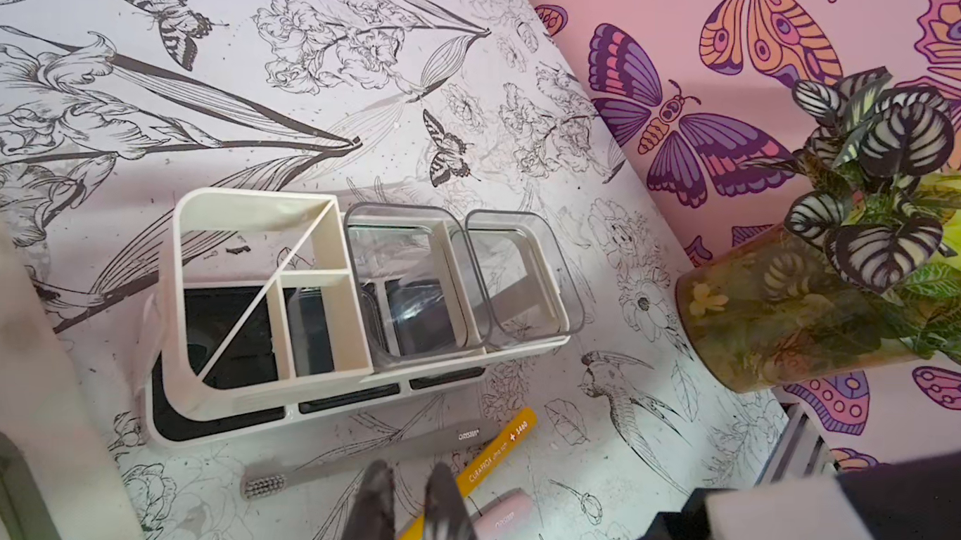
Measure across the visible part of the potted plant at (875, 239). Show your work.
True span ≈ 25.9 cm
Endpoints: (875, 364), (876, 69)
Span in the image = √((876 - 875)² + (364 - 69)²) = 295 px
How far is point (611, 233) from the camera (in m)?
0.58
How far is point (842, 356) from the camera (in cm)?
45.9
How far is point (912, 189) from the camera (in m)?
0.38
